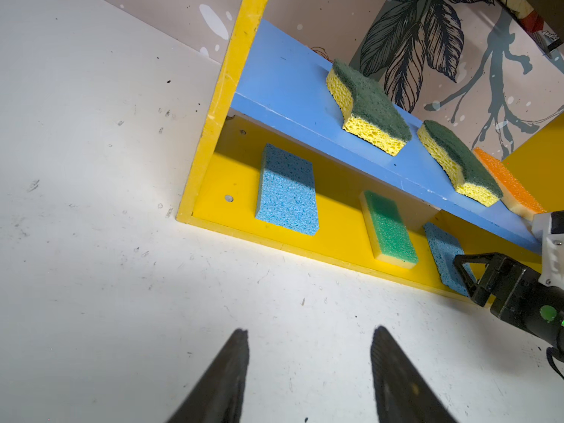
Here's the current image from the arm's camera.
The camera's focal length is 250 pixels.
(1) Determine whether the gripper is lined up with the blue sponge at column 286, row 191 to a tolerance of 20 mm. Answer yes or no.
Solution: no
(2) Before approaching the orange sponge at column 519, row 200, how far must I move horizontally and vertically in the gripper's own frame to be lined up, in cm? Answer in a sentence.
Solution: To line the gripper up with the orange sponge at column 519, row 200 in its own frame, it should move 28 cm to the right and 7 cm down.
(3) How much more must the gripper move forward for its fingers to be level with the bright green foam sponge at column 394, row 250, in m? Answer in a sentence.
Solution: For the fingertips to be even with the bright green foam sponge at column 394, row 250, the arm must advance 0.21 m.
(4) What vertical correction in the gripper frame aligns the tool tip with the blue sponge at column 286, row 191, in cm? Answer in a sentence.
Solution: The up/down offset of the blue sponge at column 286, row 191 from the tool axis, in the end effector's frame, is 5 cm down.
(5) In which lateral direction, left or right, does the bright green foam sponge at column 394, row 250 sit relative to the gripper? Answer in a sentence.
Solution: To bring the tool in line with the bright green foam sponge at column 394, row 250, nudge it right.
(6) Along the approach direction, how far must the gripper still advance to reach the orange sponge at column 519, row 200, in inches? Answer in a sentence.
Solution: Along the gripper's pointing direction, the orange sponge at column 519, row 200 lies ahead of the fingertips by 9 in.
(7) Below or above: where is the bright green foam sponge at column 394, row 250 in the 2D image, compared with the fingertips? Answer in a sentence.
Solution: The bright green foam sponge at column 394, row 250 appears above the fingertips in the 2D image.
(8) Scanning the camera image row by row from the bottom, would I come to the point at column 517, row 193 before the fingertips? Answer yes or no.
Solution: No.
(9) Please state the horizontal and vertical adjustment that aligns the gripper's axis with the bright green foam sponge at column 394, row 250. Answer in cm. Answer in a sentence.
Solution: The sideways and vertical offset from the gripper's axis to the bright green foam sponge at column 394, row 250 is 12 cm to the right and 13 cm down.
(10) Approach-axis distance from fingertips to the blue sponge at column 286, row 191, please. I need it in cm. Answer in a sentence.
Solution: In the gripper's forward direction, the gap from the tips to the blue sponge at column 286, row 191 measures 22 cm.
